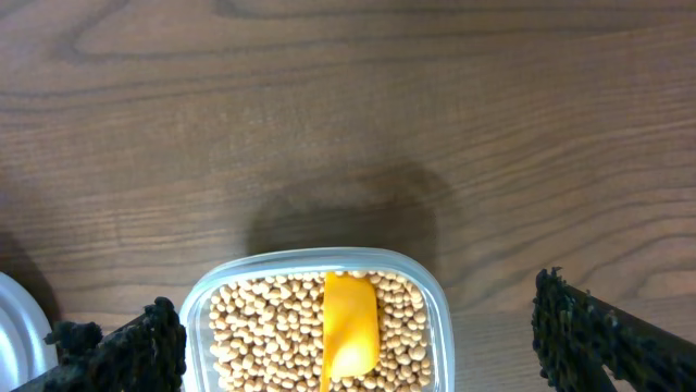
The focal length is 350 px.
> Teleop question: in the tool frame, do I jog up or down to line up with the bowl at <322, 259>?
Down
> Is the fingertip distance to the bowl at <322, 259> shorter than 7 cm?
No
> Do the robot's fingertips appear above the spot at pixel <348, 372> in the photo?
Yes
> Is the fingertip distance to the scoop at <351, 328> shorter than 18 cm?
Yes
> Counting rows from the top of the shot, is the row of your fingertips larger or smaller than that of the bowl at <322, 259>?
Larger
